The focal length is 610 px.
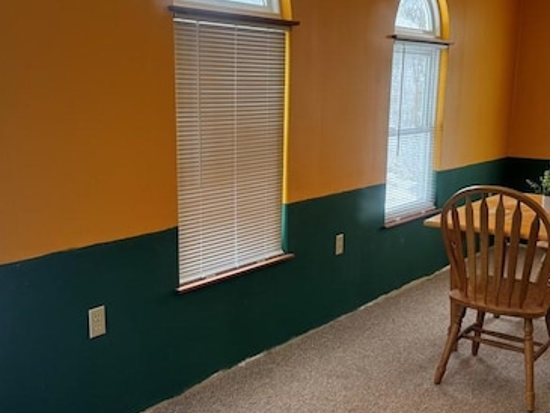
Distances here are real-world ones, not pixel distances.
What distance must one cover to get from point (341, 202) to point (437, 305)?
989 mm

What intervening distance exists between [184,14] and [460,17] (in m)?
2.56

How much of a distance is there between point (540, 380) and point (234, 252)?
1.55m

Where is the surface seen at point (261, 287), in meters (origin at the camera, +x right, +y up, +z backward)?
(-0.07, -0.40, -3.05)

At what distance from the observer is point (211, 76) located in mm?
2655

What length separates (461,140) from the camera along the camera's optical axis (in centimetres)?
464

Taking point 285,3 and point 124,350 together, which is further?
point 285,3

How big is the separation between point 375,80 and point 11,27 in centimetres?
223

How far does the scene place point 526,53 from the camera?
204 inches

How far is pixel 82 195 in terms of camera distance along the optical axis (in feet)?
7.16

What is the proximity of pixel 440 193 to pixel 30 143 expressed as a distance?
10.4ft

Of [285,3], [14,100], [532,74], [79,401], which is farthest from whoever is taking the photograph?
[532,74]

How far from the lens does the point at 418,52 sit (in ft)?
13.2

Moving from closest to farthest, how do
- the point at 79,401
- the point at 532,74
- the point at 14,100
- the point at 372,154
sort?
the point at 14,100, the point at 79,401, the point at 372,154, the point at 532,74

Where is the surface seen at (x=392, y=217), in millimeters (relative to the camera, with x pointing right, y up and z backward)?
(774, -77, -4040)

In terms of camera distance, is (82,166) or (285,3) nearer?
(82,166)

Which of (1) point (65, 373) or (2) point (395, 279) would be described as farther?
(2) point (395, 279)

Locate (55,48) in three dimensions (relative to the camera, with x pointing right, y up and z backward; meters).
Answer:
(-0.73, 0.52, -2.03)

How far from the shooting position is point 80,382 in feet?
7.49

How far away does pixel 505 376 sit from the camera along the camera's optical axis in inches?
114

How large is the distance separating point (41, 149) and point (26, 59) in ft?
0.95

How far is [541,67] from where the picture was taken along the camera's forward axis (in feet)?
16.8

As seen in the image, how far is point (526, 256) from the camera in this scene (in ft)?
7.85
